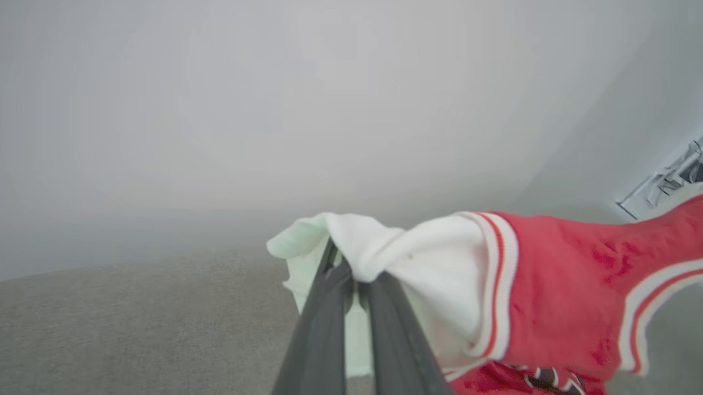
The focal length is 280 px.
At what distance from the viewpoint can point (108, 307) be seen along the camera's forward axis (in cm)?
26.5

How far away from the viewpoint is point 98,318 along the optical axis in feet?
0.842

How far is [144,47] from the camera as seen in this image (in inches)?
9.89

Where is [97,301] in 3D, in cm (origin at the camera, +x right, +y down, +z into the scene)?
(-24.2, 9.9, 26.7)

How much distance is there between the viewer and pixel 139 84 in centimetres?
27.0

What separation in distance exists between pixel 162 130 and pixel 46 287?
7.49 inches

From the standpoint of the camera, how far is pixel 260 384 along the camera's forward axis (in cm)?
24.2

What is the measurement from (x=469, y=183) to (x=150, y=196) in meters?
0.519

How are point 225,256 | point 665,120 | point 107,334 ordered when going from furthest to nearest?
point 665,120 > point 225,256 > point 107,334

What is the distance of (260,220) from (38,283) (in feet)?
0.807

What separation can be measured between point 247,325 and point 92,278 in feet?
0.549

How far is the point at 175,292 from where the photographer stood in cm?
28.7

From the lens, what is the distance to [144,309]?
270 mm

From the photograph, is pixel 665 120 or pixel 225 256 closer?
pixel 225 256

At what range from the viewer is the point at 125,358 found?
0.778ft

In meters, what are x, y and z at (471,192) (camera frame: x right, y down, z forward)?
(0.233, -0.010, 0.550)

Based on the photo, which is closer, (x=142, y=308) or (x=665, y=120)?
(x=142, y=308)

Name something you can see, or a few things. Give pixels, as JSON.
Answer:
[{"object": "garment", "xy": [552, 286]}]
